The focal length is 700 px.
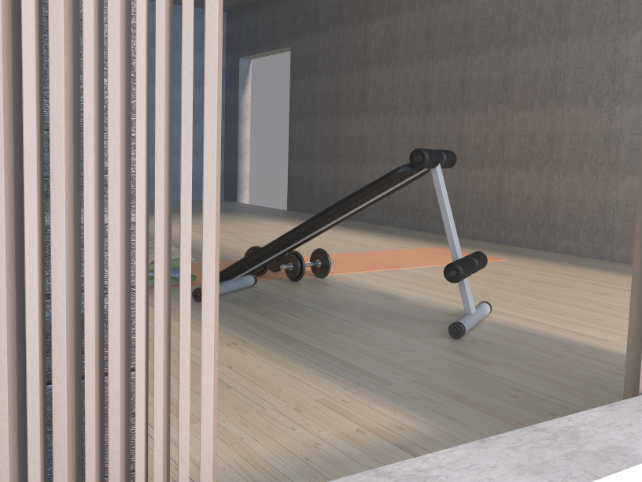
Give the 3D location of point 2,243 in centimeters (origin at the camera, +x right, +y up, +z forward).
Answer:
(-33, 0, 73)

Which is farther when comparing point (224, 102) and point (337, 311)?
point (224, 102)

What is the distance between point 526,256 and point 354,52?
3397 mm

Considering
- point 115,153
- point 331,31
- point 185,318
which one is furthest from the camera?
point 331,31

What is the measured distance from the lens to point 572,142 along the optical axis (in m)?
5.30

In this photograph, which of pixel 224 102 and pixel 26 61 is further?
pixel 224 102

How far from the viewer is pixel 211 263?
33.9 inches

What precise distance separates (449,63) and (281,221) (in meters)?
2.37

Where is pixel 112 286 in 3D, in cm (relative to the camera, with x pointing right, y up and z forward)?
(-24, -5, 80)

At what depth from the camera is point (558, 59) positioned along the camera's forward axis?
537 centimetres

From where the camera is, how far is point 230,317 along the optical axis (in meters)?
3.02

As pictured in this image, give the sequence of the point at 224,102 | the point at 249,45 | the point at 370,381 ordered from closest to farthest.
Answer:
the point at 370,381
the point at 249,45
the point at 224,102

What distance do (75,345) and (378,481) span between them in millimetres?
452

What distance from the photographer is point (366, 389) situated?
2149 mm

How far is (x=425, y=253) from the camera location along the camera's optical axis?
523cm

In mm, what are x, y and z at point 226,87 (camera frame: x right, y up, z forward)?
(-1404, 2266, 10269)

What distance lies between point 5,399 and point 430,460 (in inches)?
23.8

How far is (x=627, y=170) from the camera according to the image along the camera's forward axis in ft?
16.2

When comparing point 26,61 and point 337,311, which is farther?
point 337,311

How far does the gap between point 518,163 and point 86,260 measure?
17.6 ft

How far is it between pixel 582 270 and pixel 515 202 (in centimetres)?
128

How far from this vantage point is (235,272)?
331cm

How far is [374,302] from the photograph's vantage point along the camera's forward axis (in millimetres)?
3418
